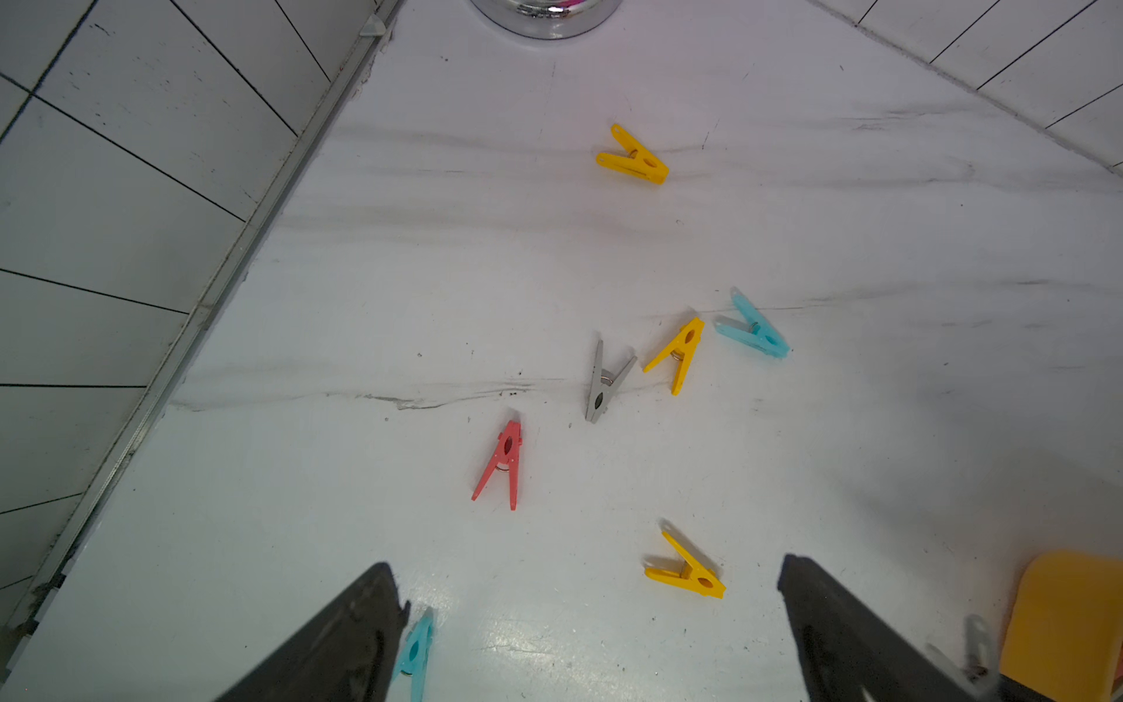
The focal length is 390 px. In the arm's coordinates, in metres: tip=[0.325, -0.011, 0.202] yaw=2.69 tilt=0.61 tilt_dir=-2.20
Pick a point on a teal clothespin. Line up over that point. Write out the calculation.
Teal clothespin: at (762, 337)
Where the gripper would land: (541, 462)
Gap right in the image ≈ 0.165 m
Gap up in the image ≈ 0.084 m
Image right, in the arm's axes = (cos(yaw), sin(yaw)) = (cos(2.69), sin(2.69)) = (-0.900, 0.436)
Image up, in the arm's axes = (-sin(yaw), cos(yaw)) = (-0.436, -0.900)
Move = gap right × image right + gap up × image up = 0.165 × (-0.900, 0.436) + 0.084 × (-0.436, -0.900) = (-0.185, -0.004) m
New position = tip + move = (0.325, -0.011) + (-0.185, -0.004) = (0.140, -0.015) m
Distance to move = √((-0.185)² + (-0.004)²) = 0.185 m
Lined up already (within 0.02 m)? 0.185 ≥ 0.02, so no
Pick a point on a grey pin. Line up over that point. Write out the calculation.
Grey pin: at (606, 384)
Where the gripper would land: (541, 462)
Gap right in the image ≈ 0.046 m
Gap up in the image ≈ 0.051 m
Image right, in the arm's axes = (cos(yaw), sin(yaw)) = (cos(2.69), sin(2.69)) = (-0.900, 0.436)
Image up, in the arm's axes = (-sin(yaw), cos(yaw)) = (-0.436, -0.900)
Move = gap right × image right + gap up × image up = 0.046 × (-0.900, 0.436) + 0.051 × (-0.436, -0.900) = (-0.064, -0.026) m
New position = tip + move = (0.325, -0.011) + (-0.064, -0.026) = (0.261, -0.037) m
Distance to move = √((-0.064)² + (-0.026)²) = 0.069 m
Lined up already (within 0.02 m)? 0.069 ≥ 0.02, so no
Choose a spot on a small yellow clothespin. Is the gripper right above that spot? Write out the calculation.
Small yellow clothespin: at (637, 164)
Where the gripper would land: (541, 462)
Gap right in the image ≈ 0.070 m
Gap up in the image ≈ 0.208 m
Image right, in the arm's axes = (cos(yaw), sin(yaw)) = (cos(2.69), sin(2.69)) = (-0.900, 0.436)
Image up, in the arm's axes = (-sin(yaw), cos(yaw)) = (-0.436, -0.900)
Move = gap right × image right + gap up × image up = 0.070 × (-0.900, 0.436) + 0.208 × (-0.436, -0.900) = (-0.154, -0.157) m
New position = tip + move = (0.325, -0.011) + (-0.154, -0.157) = (0.171, -0.168) m
Distance to move = √((-0.154)² + (-0.157)²) = 0.220 m
Lined up (within 0.02 m)? 0.220 ≥ 0.02, so no
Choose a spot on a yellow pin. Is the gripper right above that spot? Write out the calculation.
Yellow pin: at (680, 347)
Where the gripper would land: (541, 462)
Gap right in the image ≈ 0.100 m
Gap up in the image ≈ 0.078 m
Image right, in the arm's axes = (cos(yaw), sin(yaw)) = (cos(2.69), sin(2.69)) = (-0.900, 0.436)
Image up, in the arm's axes = (-sin(yaw), cos(yaw)) = (-0.436, -0.900)
Move = gap right × image right + gap up × image up = 0.100 × (-0.900, 0.436) + 0.078 × (-0.436, -0.900) = (-0.124, -0.027) m
New position = tip + move = (0.325, -0.011) + (-0.124, -0.027) = (0.201, -0.038) m
Distance to move = √((-0.124)² + (-0.027)²) = 0.127 m
Lined up (within 0.02 m)? 0.127 ≥ 0.02, so no
